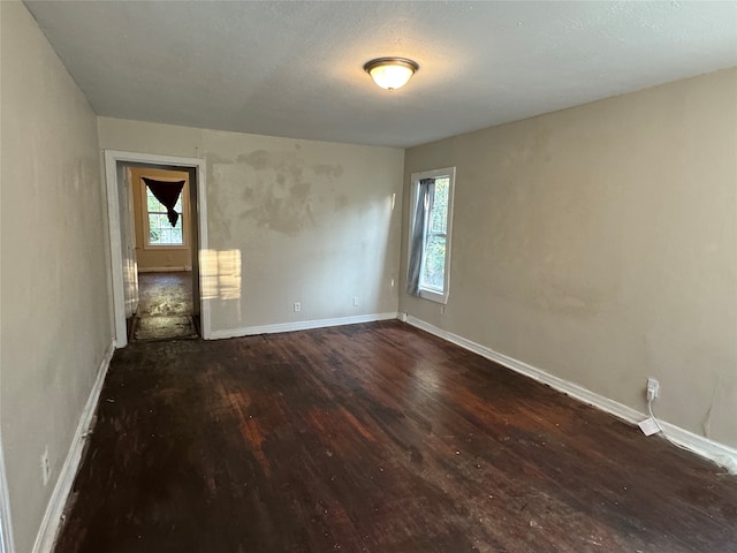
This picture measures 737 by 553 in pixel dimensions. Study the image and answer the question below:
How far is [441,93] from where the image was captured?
3064 millimetres

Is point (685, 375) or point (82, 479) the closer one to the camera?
point (82, 479)

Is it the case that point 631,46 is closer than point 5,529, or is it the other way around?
point 5,529

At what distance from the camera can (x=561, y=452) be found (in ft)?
8.64

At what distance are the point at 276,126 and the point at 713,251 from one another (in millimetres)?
3799

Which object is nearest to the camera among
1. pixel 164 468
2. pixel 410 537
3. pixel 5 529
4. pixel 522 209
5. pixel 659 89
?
pixel 5 529

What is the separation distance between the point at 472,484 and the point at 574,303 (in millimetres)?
1882

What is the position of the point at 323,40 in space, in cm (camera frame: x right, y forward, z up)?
(-24, 219, 124)

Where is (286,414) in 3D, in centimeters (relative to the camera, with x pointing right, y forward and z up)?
(-60, 304, -101)

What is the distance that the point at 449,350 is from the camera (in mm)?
4578

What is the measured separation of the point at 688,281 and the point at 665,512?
143 centimetres

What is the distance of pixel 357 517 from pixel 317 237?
370cm

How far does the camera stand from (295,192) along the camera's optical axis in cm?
507

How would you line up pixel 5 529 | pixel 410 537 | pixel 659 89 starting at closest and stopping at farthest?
pixel 5 529
pixel 410 537
pixel 659 89

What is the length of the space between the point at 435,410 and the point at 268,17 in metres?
2.73

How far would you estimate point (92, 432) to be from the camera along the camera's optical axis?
2.70m

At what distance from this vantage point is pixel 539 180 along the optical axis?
3721mm

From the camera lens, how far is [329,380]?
12.1 ft

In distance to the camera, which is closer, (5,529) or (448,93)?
(5,529)

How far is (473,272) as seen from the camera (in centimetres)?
451

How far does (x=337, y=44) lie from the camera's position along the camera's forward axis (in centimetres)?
222

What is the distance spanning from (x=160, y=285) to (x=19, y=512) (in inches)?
295

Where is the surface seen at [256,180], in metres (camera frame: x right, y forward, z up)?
(-1.31, 4.84, 1.12)
